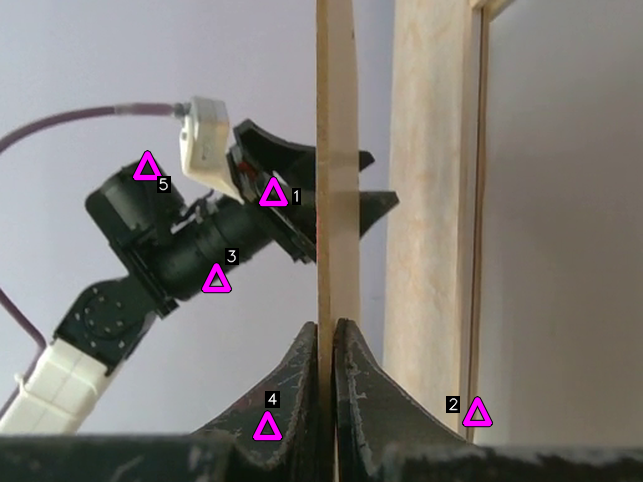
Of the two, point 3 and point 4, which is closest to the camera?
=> point 4
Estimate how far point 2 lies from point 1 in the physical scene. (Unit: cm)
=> 24
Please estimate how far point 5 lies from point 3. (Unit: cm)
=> 11
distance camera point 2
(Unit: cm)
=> 42
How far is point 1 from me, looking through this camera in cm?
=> 40
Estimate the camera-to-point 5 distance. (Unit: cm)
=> 46
